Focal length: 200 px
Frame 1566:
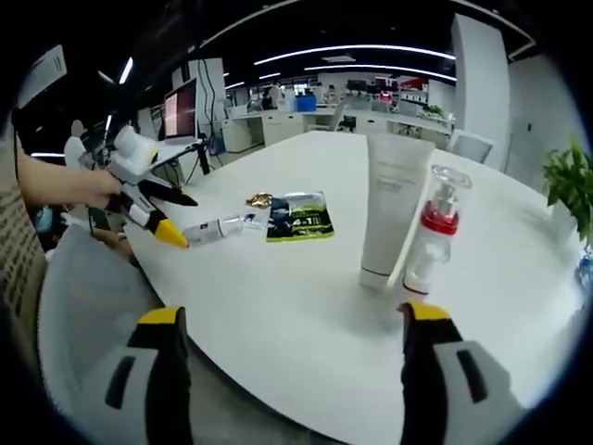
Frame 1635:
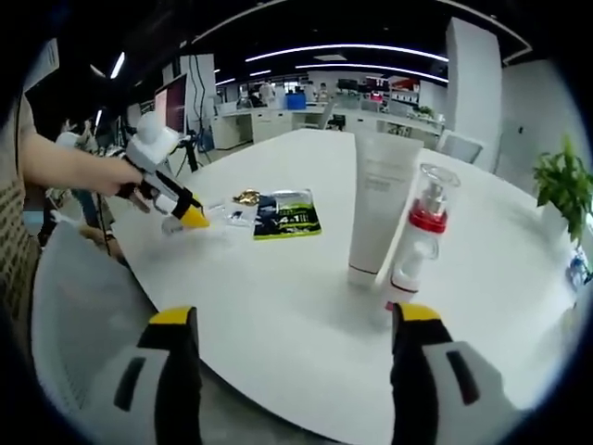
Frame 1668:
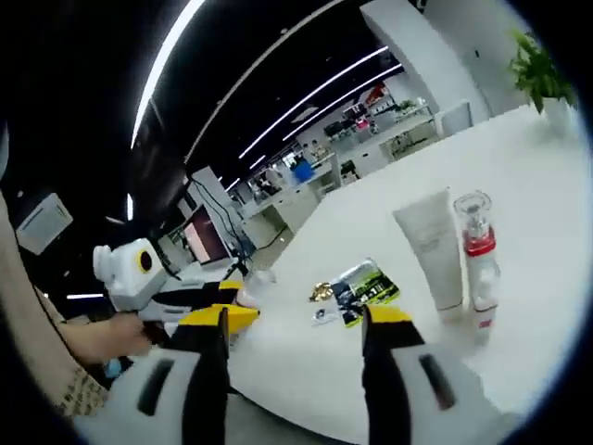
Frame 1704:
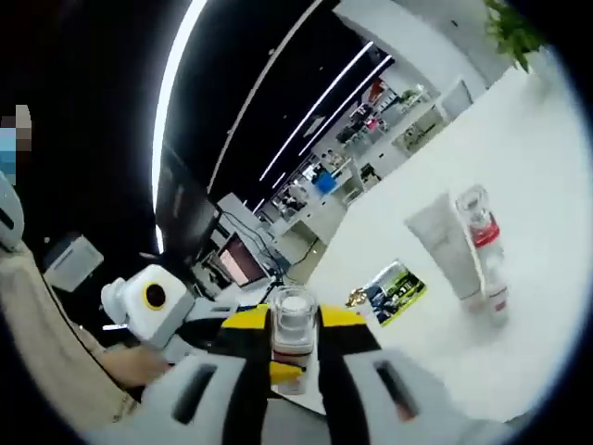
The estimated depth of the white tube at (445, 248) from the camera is 16.9 cm.
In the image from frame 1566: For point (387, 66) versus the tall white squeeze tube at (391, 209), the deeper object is point (387, 66).
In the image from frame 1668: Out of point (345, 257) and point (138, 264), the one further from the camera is point (345, 257).
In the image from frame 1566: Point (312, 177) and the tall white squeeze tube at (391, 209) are 38.4 cm apart.
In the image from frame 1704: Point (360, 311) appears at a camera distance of 39.9 cm.
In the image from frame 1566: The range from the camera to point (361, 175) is 52.2 cm.
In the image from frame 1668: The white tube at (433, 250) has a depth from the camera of 15.7 cm.
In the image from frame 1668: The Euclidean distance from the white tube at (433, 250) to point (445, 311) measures 11.0 cm.
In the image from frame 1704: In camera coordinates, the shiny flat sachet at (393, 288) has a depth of 37.0 cm.
